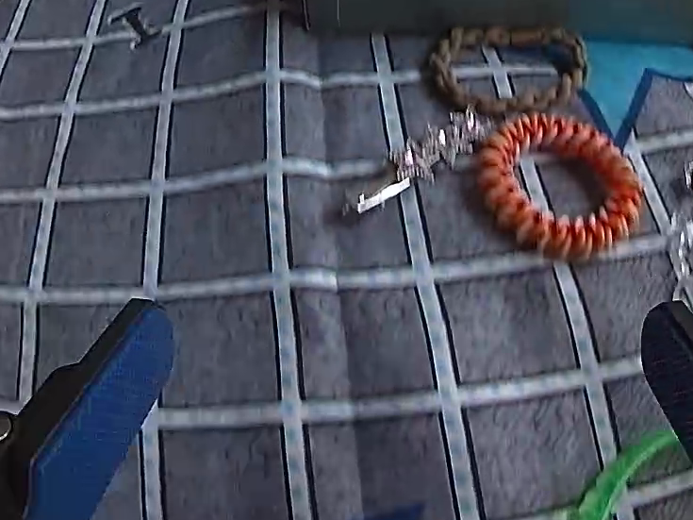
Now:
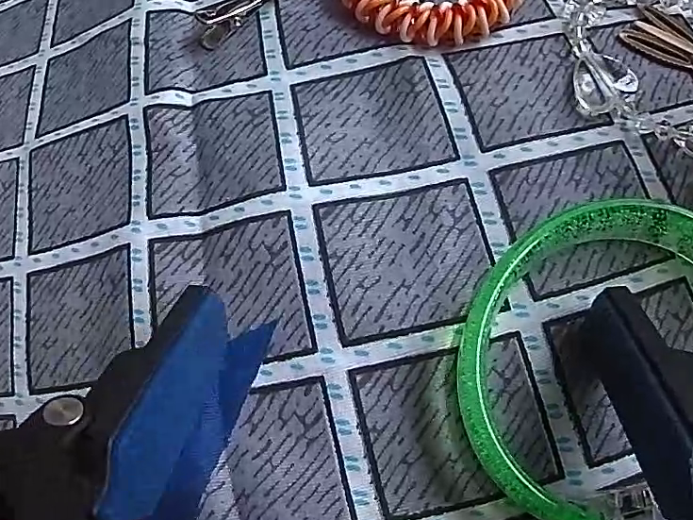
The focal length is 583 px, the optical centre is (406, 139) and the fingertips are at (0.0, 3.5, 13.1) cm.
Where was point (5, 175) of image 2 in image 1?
[123, 316]
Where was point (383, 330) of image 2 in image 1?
[514, 513]
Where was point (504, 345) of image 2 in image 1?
out of view
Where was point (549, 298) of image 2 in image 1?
[639, 487]
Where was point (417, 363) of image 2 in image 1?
out of view
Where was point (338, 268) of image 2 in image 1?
[482, 463]
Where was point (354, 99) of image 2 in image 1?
[492, 304]
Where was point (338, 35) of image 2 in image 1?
[477, 233]
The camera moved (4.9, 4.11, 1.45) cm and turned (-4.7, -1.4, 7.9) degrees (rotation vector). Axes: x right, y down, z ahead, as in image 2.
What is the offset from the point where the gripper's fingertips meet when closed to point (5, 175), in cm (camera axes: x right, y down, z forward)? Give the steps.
Same point in image 1: (123, 316)
Lens distortion: too large to triangulate
Depth by eye ≈ 14.7 cm
Right of the camera ≈ -12.2 cm
Down from the camera ≈ 1.1 cm
From the fingertips = (right, down, depth) - fingertips = (-12.2, 1.1, 14.7) - (0.0, 3.5, 13.1) = (-12.2, -2.4, 1.6) cm
Between the fingers? no
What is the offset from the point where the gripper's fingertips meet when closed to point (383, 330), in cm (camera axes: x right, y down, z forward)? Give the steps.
Same point in image 1: (514, 513)
Lens distortion: too large to triangulate
Depth by eye ≈ 11.9 cm
Right of the camera = (x - centre x) * depth / focal length = (383 - 406) * 11.9 / 583 = -0.5 cm
Down from the camera = (y - centre y) * depth / focal length = (330 - 139) * 11.9 / 583 = 3.9 cm
From the fingertips = (right, down, depth) - fingertips = (-0.5, 3.9, 11.9) - (0.0, 3.5, 13.1) = (-0.5, 0.4, -1.2) cm
Between the fingers? yes
